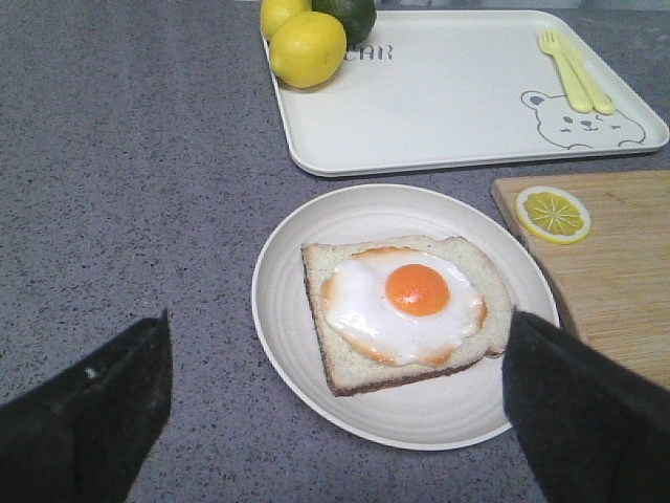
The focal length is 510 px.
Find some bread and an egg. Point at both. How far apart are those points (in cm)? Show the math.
Bread: at (352, 374), depth ≈ 30.1 cm
Egg: at (403, 304), depth ≈ 32.5 cm
Gap in the image plane ≈ 5.0 cm
Depth gap = 32.5 − 30.1 = 2.4 cm
Distance = √(gap in the image plane² + depth gap²) = √(5.0² + 2.4²) = 5.5 cm
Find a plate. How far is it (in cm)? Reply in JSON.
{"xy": [454, 411], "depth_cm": 30.7}
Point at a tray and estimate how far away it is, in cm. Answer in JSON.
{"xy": [445, 88], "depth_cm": 53.9}
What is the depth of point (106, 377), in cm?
7.9
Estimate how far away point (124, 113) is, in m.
0.461
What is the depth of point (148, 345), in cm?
9.1
